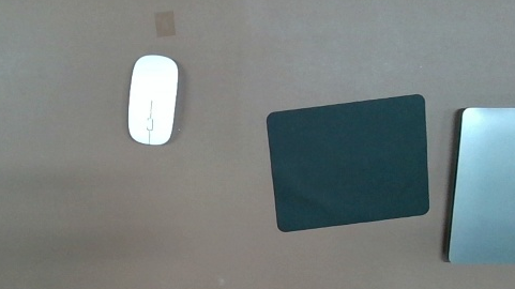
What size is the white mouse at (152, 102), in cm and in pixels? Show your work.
Real size ~ 11.2 cm
Edges: (148, 143), (157, 55)
Apparent size = sqrt((157 - 148)**2 + (143 - 55)**2) = 88 px
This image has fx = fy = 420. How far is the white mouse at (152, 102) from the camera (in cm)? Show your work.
Distance = focal length * real size / apparent size = 420 * 11.2 / 88 = 53.5 cm
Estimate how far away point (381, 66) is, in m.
0.530
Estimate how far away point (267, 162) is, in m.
0.551
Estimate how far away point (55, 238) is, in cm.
56.9
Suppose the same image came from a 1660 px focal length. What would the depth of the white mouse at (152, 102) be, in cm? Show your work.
Distance = focal length * real size / apparent size = 1660 * 11.2 / 88 = 211.3 cm
